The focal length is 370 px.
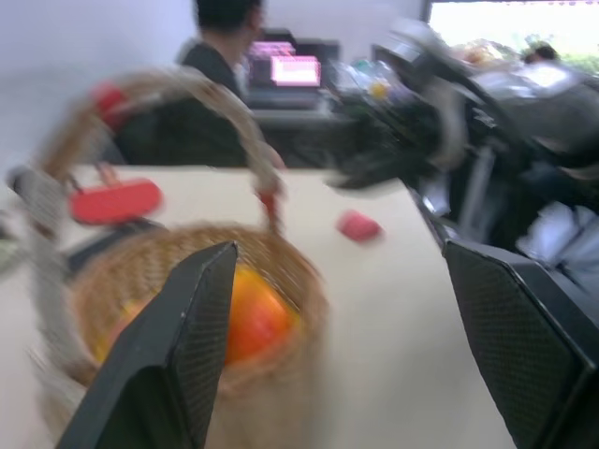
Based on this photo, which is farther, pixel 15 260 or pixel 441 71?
pixel 15 260

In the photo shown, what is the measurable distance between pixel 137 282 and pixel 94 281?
4.2cm

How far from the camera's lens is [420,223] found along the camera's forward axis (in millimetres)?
556

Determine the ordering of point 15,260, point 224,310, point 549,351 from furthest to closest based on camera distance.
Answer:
point 15,260 > point 224,310 > point 549,351

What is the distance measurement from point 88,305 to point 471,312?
0.911 ft

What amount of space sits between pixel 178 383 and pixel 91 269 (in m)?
0.28

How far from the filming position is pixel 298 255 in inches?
12.22

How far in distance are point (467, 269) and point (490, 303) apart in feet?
0.04

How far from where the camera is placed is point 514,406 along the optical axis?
69mm

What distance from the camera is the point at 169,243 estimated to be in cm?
35.5

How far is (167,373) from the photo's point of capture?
58mm

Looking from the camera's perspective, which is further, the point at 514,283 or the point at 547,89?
the point at 547,89

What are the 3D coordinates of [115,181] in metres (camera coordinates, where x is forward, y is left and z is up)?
(0.661, 0.331, 0.081)

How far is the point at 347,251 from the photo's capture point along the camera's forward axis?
0.48m

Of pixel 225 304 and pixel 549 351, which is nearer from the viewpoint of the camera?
pixel 549 351

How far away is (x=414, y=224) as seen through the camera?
551mm

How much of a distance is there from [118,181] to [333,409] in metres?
0.56

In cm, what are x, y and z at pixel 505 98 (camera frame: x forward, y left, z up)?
(27.1, -15.3, 9.4)

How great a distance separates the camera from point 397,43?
25.6 centimetres

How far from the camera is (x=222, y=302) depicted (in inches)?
3.39

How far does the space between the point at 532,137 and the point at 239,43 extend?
3.007 feet

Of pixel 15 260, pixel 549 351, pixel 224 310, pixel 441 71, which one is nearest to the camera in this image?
pixel 549 351

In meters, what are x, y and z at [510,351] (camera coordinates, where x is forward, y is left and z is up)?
(0.070, -0.041, -0.024)
